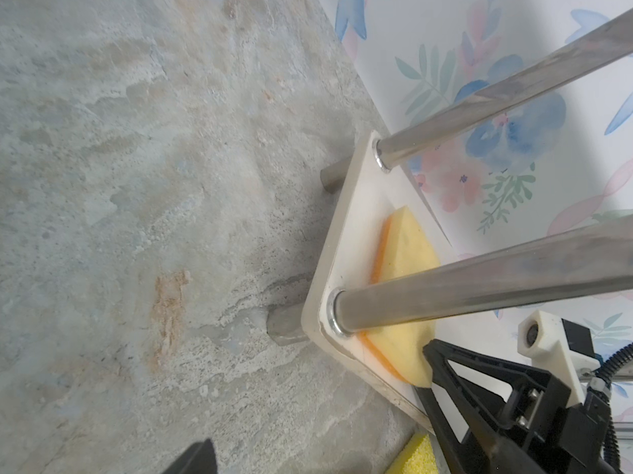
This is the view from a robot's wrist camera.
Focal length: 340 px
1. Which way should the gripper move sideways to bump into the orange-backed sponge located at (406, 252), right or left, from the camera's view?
right
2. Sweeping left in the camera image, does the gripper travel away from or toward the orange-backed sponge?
away from
